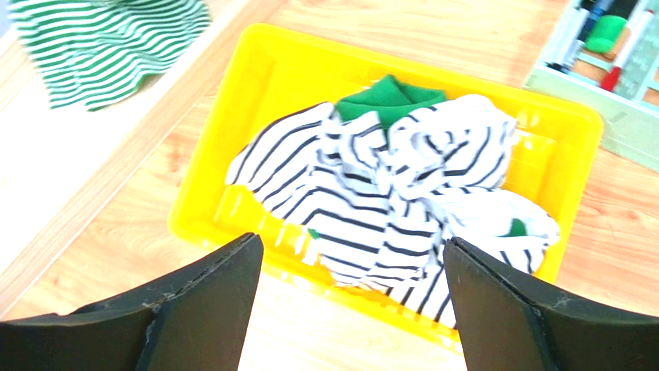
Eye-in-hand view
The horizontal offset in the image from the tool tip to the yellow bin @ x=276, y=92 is 94 millimetres left.
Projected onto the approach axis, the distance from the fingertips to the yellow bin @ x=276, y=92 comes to 303 millimetres.
